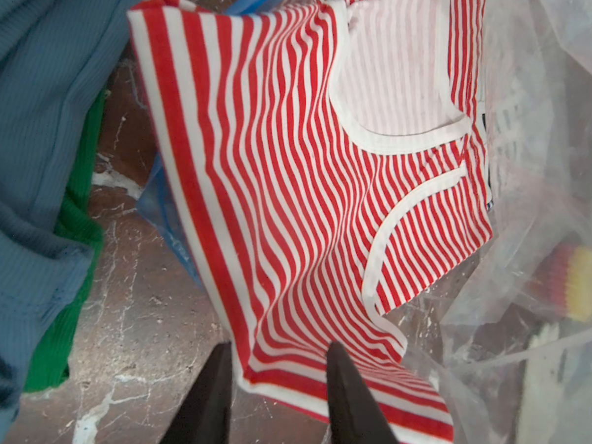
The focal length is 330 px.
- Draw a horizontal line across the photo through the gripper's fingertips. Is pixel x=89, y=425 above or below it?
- In the photo, pixel x=89, y=425 is below the gripper's fingertips.
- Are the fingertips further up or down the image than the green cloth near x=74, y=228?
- The fingertips are further down in the image.
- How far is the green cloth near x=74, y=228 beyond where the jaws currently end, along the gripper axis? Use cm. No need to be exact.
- Around 5 cm to go.
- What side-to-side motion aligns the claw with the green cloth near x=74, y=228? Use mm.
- My estimate is 85 mm to the left.
